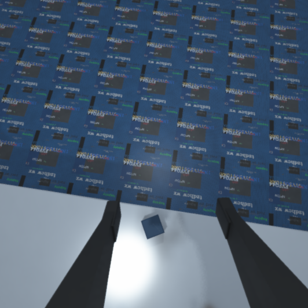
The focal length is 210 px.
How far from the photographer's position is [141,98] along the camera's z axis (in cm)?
116.1

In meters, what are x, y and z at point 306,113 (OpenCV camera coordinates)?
(0.832, -0.222, 1.129)

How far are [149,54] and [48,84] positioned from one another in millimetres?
602

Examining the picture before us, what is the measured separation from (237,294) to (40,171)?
102.1cm

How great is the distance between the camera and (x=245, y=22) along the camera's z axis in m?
1.304

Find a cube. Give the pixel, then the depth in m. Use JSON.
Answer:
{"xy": [152, 226], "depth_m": 0.326}

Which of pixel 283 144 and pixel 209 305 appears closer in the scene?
pixel 209 305

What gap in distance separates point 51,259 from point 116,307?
13.0 centimetres

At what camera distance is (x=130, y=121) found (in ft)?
3.685

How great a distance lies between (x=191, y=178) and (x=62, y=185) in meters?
0.645

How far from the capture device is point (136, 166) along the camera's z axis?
105.6cm

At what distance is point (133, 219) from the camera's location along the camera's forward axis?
1.172ft

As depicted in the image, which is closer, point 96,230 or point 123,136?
point 96,230

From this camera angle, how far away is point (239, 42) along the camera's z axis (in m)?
1.263

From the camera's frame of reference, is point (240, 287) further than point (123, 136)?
No

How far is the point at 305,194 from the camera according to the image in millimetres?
1009

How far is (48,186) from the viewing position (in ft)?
3.381

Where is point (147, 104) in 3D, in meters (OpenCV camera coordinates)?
(-0.033, -0.273, 1.151)
